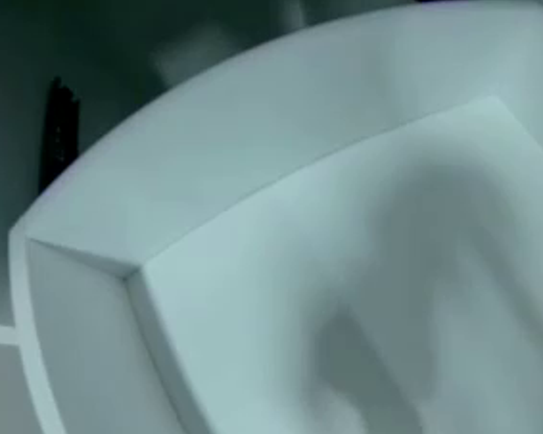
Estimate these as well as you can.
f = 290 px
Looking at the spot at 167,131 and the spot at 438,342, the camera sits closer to the spot at 438,342.
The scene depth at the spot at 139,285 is 19.8 cm.
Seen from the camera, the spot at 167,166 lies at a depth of 17.6 cm.
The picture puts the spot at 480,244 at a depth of 14.0 cm.
